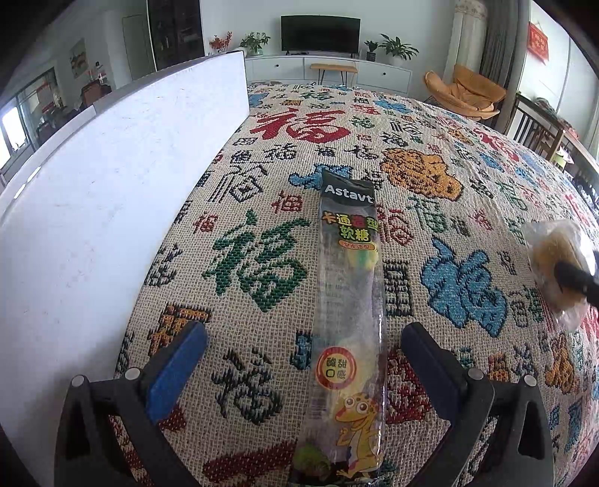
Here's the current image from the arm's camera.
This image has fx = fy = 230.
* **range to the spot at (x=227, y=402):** 0.09 metres
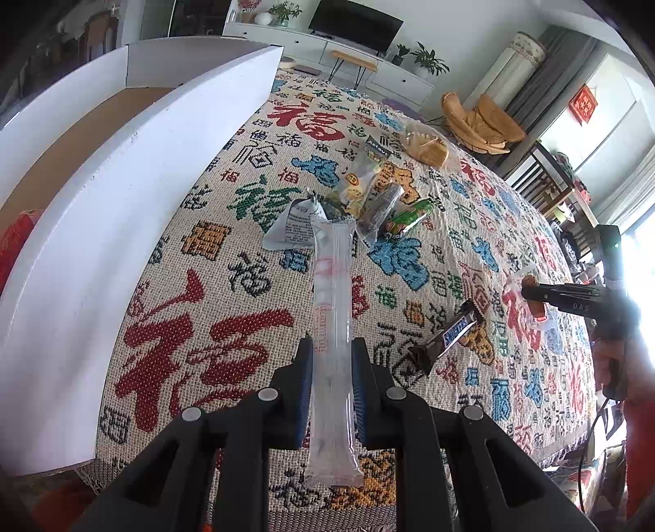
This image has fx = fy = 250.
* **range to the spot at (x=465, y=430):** 0.06 metres
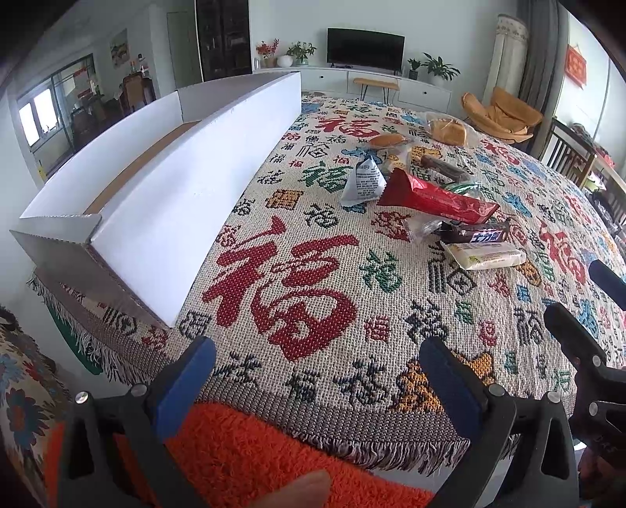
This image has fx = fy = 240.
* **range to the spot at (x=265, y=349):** 0.15 metres
